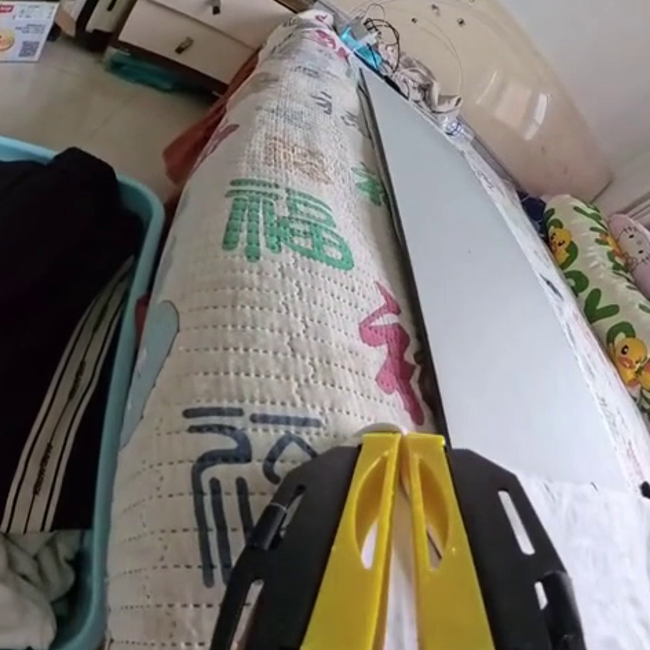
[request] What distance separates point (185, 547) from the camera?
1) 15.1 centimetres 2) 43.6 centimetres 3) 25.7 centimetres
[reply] 1
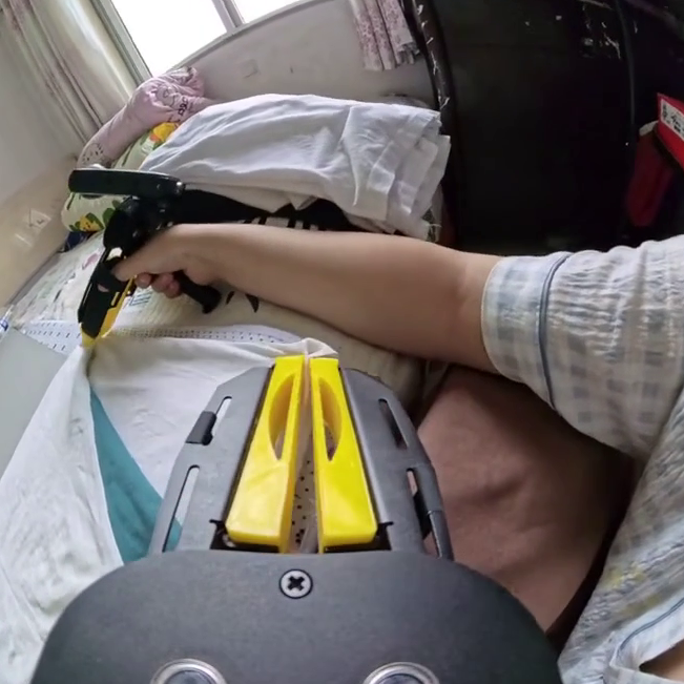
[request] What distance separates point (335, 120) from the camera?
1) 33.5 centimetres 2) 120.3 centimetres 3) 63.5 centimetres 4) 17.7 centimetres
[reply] 1
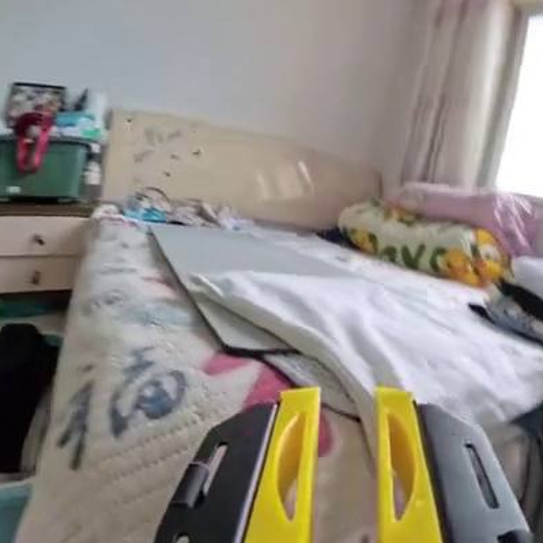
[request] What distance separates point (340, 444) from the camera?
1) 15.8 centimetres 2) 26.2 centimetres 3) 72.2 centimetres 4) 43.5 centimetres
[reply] 2
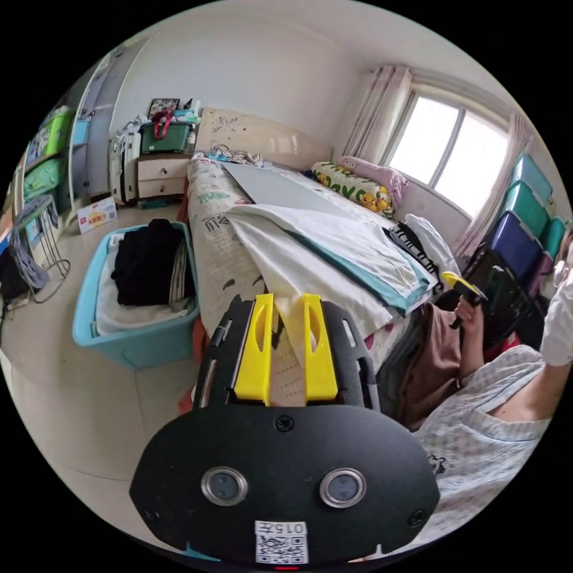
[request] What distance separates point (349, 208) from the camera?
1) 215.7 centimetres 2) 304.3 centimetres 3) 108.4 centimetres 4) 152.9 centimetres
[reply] 3
